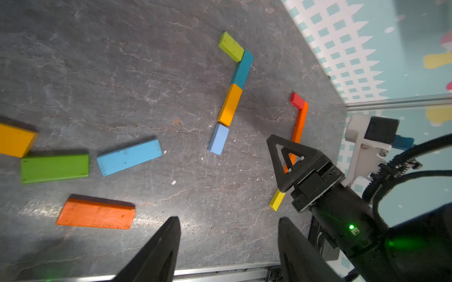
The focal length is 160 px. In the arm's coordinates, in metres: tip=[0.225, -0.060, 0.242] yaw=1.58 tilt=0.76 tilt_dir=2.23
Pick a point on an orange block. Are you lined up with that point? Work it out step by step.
Orange block: pixel (82, 213)
Spot straight below the gripper: (149, 162)
Gap right in the image ≈ -0.089 m
Gap up in the image ≈ -0.055 m
Image right, in the arm's axes = (cos(yaw), sin(yaw)) = (cos(1.58), sin(1.58)) = (-0.009, 1.000)
Image up, in the arm's axes = (-sin(yaw), cos(yaw)) = (-1.000, -0.009)
Move = gap right · image right + gap up · image up = -0.089 · (-0.009, 1.000) + (-0.055) · (-1.000, -0.009) = (0.056, -0.089) m
Target = tip + move = (0.225, -0.060) + (0.056, -0.089) = (0.281, -0.149) m
Distance to move = √(0.056² + (-0.089)²) = 0.105 m
Lined up (within 0.02 m)? 0.105 ≥ 0.02, so no
